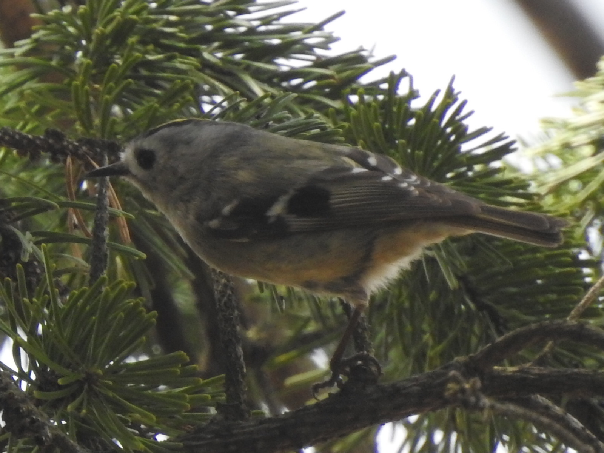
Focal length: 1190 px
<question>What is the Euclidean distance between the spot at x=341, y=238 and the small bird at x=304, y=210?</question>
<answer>approx 10 millimeters</answer>
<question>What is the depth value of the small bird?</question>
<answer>The small bird sits about 231 millimeters away.</answer>
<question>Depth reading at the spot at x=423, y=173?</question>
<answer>Roughly 218 millimeters.</answer>
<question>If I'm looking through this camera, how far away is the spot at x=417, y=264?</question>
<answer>223 millimeters.</answer>
